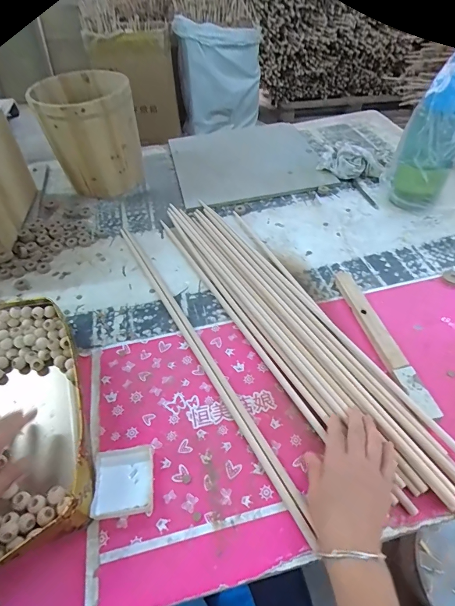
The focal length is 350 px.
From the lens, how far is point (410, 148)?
0.700m

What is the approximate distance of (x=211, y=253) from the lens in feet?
2.371

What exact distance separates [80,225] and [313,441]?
657mm

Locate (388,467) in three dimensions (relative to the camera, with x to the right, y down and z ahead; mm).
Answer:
(186, 190, 403)

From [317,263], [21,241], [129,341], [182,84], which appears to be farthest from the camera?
[182,84]

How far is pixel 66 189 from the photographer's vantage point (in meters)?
0.934

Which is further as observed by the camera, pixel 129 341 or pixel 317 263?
pixel 317 263

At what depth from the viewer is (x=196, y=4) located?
1802 mm

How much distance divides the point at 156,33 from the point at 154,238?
147.6 cm

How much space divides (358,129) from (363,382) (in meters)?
0.863

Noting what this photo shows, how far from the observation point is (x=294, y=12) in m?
1.907

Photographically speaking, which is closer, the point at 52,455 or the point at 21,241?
the point at 52,455

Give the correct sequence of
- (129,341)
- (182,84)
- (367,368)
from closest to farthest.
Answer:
(367,368) → (129,341) → (182,84)

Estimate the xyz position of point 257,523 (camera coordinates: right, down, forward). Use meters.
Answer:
(0.036, 0.259, 0.410)

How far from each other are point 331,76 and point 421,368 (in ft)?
7.633

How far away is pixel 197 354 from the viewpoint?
1.869 ft

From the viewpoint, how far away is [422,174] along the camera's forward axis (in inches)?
27.24

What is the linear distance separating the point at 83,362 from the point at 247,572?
1.203ft

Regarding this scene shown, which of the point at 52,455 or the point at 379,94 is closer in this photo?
the point at 52,455

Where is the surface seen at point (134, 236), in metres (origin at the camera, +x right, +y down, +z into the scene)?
(-0.207, -0.148, 0.776)

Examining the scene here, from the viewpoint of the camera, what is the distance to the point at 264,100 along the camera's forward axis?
97.94 inches

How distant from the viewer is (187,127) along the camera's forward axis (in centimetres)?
221.3

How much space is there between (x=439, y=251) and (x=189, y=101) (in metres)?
1.901
